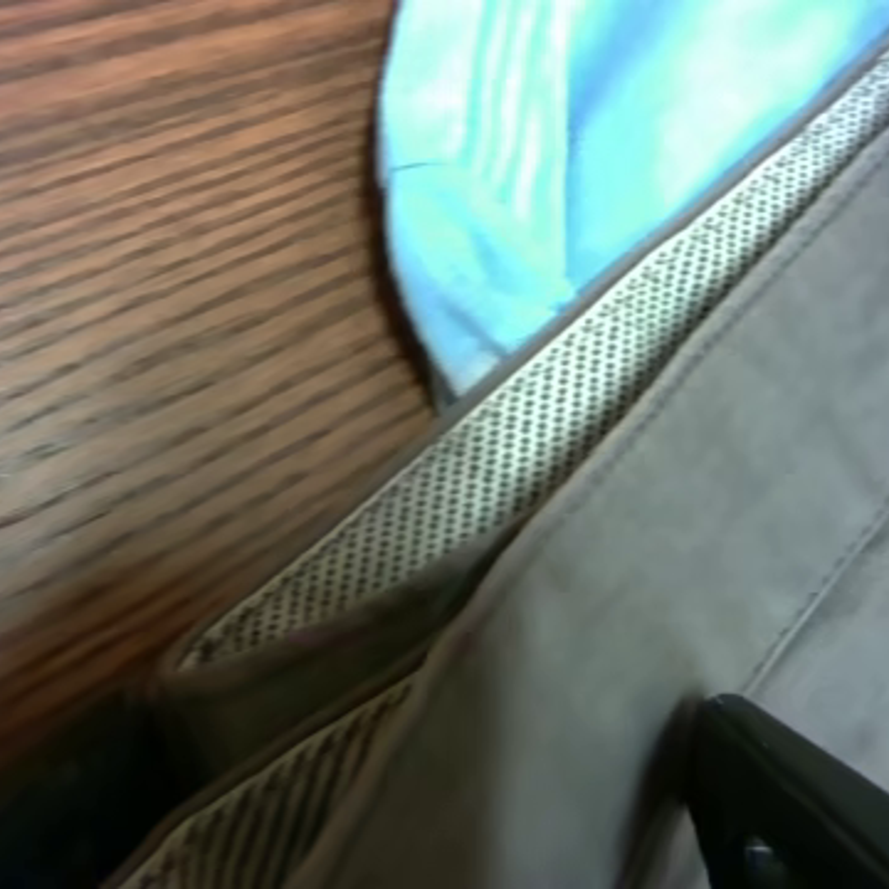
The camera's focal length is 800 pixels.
how should u move the fingers to reach the grey fabric at <875, 534> (side, height, depth)
Use mm. Return JSON. Positive means left and down and forward. Answer: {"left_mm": -62, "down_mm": -15, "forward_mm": 22}
